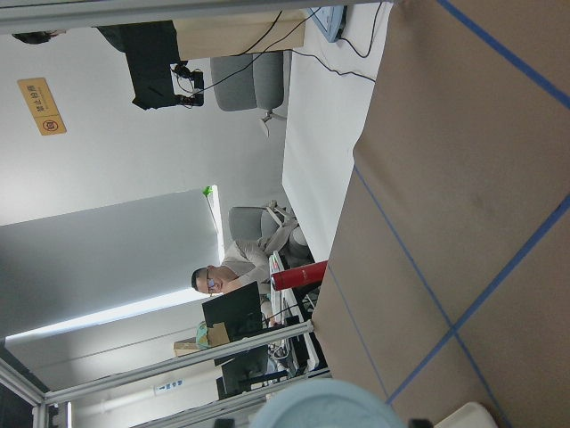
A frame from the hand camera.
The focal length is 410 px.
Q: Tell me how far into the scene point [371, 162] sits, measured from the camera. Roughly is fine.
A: ~83 centimetres
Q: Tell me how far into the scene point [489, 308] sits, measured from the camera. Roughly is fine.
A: ~59 centimetres
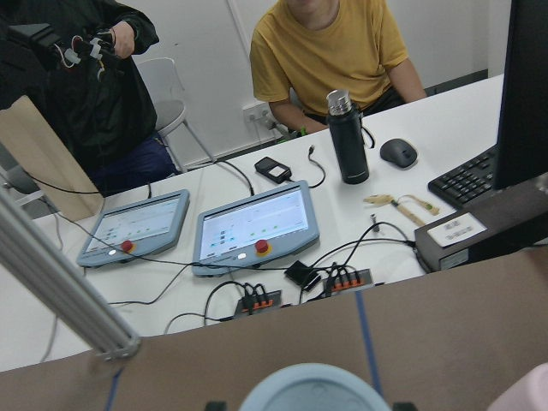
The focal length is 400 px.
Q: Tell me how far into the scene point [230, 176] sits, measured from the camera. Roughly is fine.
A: ~118 centimetres
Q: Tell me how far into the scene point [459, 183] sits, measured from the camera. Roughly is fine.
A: ~83 centimetres
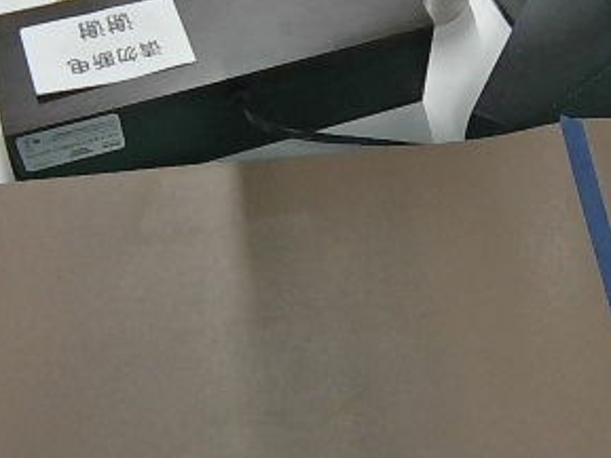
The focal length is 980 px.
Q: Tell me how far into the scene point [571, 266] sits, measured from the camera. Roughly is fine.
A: ~40 centimetres
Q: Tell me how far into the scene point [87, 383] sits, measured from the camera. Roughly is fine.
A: ~38 centimetres
